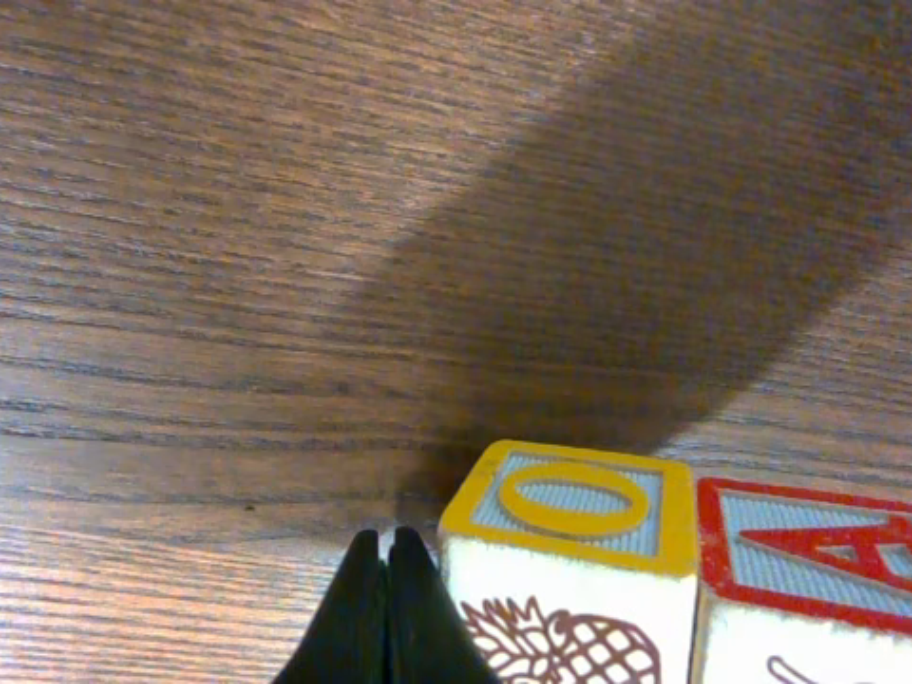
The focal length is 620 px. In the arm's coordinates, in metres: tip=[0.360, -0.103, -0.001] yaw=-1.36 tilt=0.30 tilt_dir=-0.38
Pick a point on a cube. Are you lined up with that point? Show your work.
Cube: at (850, 551)
Where the gripper would land: (381, 532)
Offset right in the picture ≈ 0.055 m
Offset up in the picture ≈ 0.012 m, after correcting for the viewing angle (in raw pixels, the point is below the landing spot)
Picture right, in the arm's axes = (cos(yaw), sin(yaw)) = (cos(-1.36), sin(-1.36)) = (0.209, -0.978)
Picture up, in the arm's axes = (-sin(yaw), cos(yaw)) = (0.978, 0.209)
Move = offset right × picture right + offset up × picture up = 0.055 × (0.209, -0.978) + 0.012 × (0.978, 0.209) = (0.023, -0.051) m
New position = tip + move = (0.360, -0.103) + (0.023, -0.051) = (0.383, -0.154) m
Distance to move = √(0.023² + (-0.051)²) = 0.056 m
Lined up (within 0.02 m)? 0.056 ≥ 0.02, so no
